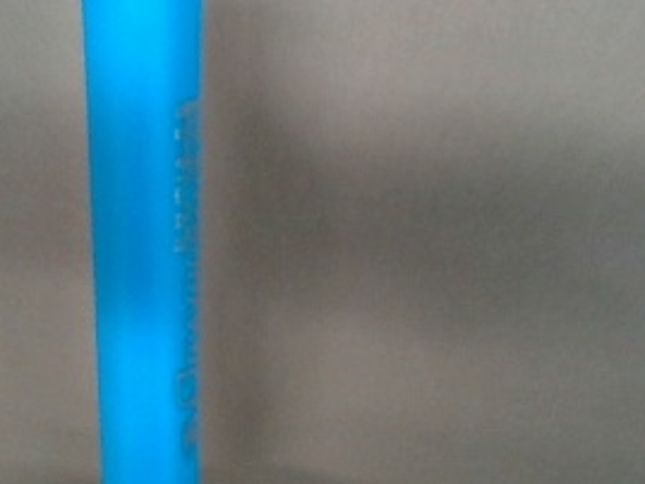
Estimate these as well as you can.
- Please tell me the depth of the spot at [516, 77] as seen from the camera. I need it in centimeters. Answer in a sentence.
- The spot at [516, 77] appears at a camera distance of 17 centimeters.
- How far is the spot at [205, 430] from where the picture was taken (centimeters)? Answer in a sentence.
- The z-distance from the camera to the spot at [205, 430] is 18 centimeters.
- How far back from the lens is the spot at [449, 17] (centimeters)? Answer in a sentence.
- Along the camera's viewing axis, the spot at [449, 17] is 16 centimeters out.
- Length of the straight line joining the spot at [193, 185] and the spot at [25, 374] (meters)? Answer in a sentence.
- From the spot at [193, 185] to the spot at [25, 374] it is 0.07 meters.
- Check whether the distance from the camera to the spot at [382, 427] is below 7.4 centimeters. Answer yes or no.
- no
